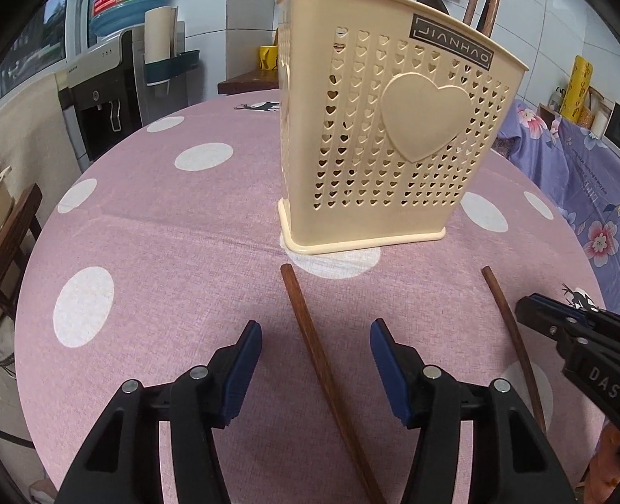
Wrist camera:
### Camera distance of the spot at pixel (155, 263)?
0.150 m

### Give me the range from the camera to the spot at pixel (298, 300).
0.136 m

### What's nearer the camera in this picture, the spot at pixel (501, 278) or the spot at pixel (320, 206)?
The spot at pixel (320, 206)

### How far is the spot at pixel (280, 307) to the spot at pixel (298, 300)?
0.011 m

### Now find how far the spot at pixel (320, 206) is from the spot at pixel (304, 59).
0.081 m

